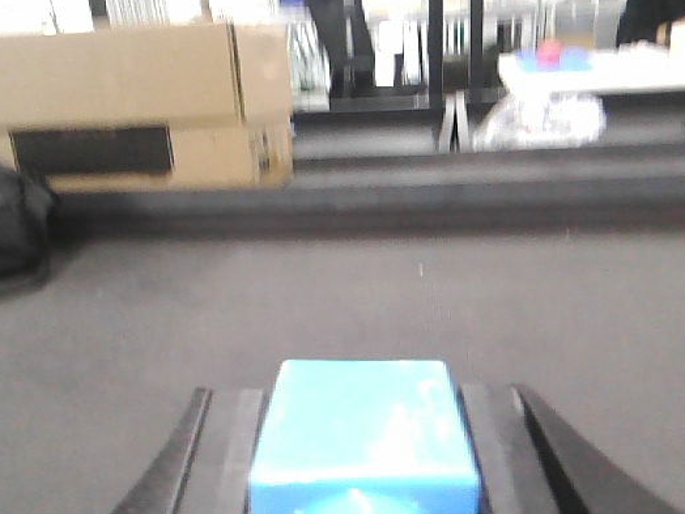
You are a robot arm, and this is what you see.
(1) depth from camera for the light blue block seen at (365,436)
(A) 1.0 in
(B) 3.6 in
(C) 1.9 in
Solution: B
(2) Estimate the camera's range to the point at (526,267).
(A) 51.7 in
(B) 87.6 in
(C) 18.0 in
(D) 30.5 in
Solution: D
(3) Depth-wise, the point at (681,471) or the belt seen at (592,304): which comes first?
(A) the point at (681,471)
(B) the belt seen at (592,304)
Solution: A
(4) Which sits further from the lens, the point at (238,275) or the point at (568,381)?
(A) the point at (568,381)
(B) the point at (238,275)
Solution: B
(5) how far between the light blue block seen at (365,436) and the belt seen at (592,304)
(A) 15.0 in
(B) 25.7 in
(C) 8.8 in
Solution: B
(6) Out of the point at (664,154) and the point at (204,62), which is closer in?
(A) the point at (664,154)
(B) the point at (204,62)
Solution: B
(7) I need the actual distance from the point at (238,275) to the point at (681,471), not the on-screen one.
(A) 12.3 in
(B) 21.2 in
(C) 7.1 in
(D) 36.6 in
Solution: B
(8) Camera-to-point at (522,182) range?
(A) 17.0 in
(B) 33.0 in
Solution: B
